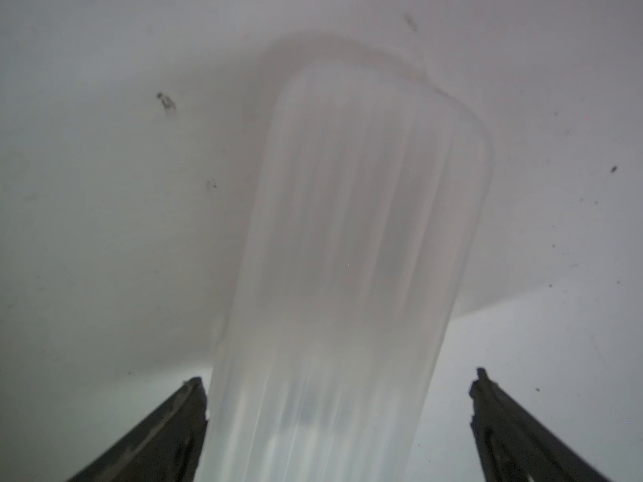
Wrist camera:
Gripper-view vertical move to the pencil case located at <348, 250> = Up
lateral gap to the pencil case located at <348, 250> = Right by 1 mm
the pencil case located at <348, 250> z-depth = 106 mm
